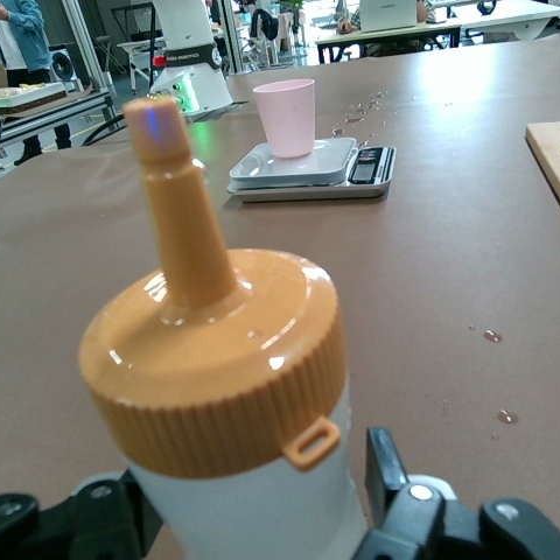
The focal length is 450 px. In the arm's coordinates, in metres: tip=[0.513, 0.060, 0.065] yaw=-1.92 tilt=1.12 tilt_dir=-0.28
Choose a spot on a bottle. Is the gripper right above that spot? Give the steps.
Bottle: at (214, 364)
Where the gripper would land: (305, 547)
Error right in the picture ≈ 0.008 m (measured in the arm's xy plane; from this camera angle, the point appears left of the landing spot)
Error up in the picture ≈ -0.052 m (measured in the arm's xy plane; from this camera angle, the point appears above the landing spot)
Picture right, in the arm's axes = (cos(yaw), sin(yaw)) = (cos(-1.92), sin(-1.92)) = (-0.342, -0.940)
Picture up, in the arm's axes = (-sin(yaw), cos(yaw)) = (0.940, -0.342)
Move = error right × picture right + error up × picture up = 0.008 × (-0.342, -0.940) + (-0.052) × (0.940, -0.342) = (-0.052, 0.010) m
Goal = tip + move = (0.513, 0.060) + (-0.052, 0.010) = (0.461, 0.070) m
Distance to move = √((-0.052)² + 0.010²) = 0.053 m
Lined up (within 0.02 m)? 0.053 ≥ 0.02, so no
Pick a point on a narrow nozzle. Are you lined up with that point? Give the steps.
Narrow nozzle: at (193, 251)
Where the gripper would land: (305, 547)
Error right in the picture ≈ 0.006 m (measured in the arm's xy plane; from this camera angle, the point appears left of the landing spot)
Error up in the picture ≈ -0.036 m (measured in the arm's xy plane; from this camera angle, the point appears above the landing spot)
Picture right, in the arm's axes = (cos(yaw), sin(yaw)) = (cos(-1.92), sin(-1.92)) = (-0.342, -0.940)
Picture up, in the arm's axes = (-sin(yaw), cos(yaw)) = (0.940, -0.342)
Move = error right × picture right + error up × picture up = 0.006 × (-0.342, -0.940) + (-0.036) × (0.940, -0.342) = (-0.036, 0.007) m
Goal = tip + move = (0.513, 0.060) + (-0.036, 0.007) = (0.477, 0.067) m
Distance to move = √((-0.036)² + 0.007²) = 0.037 m
Lined up (within 0.02 m)? 0.037 ≥ 0.02, so no
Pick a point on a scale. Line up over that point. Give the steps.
Scale: at (341, 169)
Where the gripper would land: (305, 547)
Error right in the picture ≈ 0.053 m
Error up in the picture ≈ 0.404 m
Picture right, in the arm's axes = (cos(yaw), sin(yaw)) = (cos(-1.92), sin(-1.92)) = (-0.342, -0.940)
Picture up, in the arm's axes = (-sin(yaw), cos(yaw)) = (0.940, -0.342)
Move = error right × picture right + error up × picture up = 0.053 × (-0.342, -0.940) + 0.404 × (0.940, -0.342) = (0.362, -0.188) m
Goal = tip + move = (0.513, 0.060) + (0.362, -0.188) = (0.875, -0.128) m
Distance to move = √(0.362² + (-0.188)²) = 0.408 m
Already lined up (within 0.02 m)? 0.408 ≥ 0.02, so no
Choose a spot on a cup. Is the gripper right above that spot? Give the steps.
Cup: at (284, 102)
Where the gripper would land: (305, 547)
Error right in the picture ≈ -0.003 m
Error up in the picture ≈ 0.448 m
Picture right, in the arm's axes = (cos(yaw), sin(yaw)) = (cos(-1.92), sin(-1.92)) = (-0.342, -0.940)
Picture up, in the arm's axes = (-sin(yaw), cos(yaw)) = (0.940, -0.342)
Move = error right × picture right + error up × picture up = -0.003 × (-0.342, -0.940) + 0.448 × (0.940, -0.342) = (0.422, -0.150) m
Goal = tip + move = (0.513, 0.060) + (0.422, -0.150) = (0.935, -0.090) m
Distance to move = √(0.422² + (-0.150)²) = 0.448 m
Lined up (within 0.02 m)? 0.448 ≥ 0.02, so no
